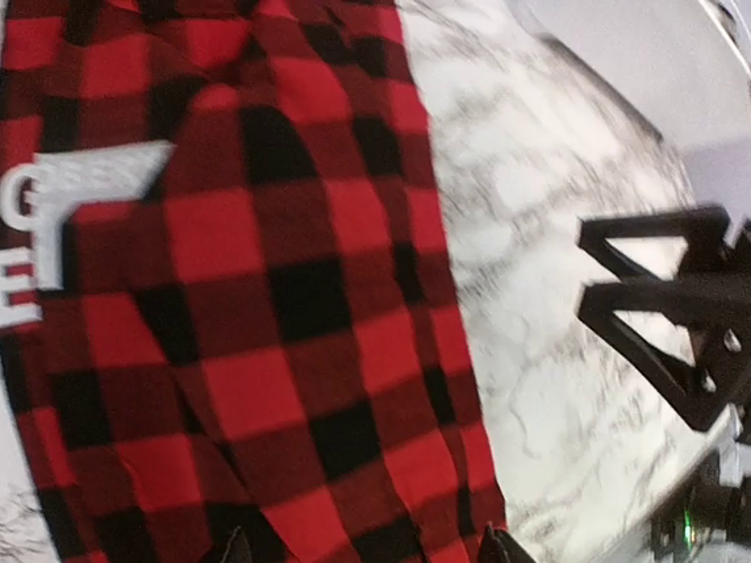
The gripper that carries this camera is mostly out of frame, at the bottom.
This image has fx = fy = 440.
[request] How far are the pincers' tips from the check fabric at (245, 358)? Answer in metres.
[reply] 0.128
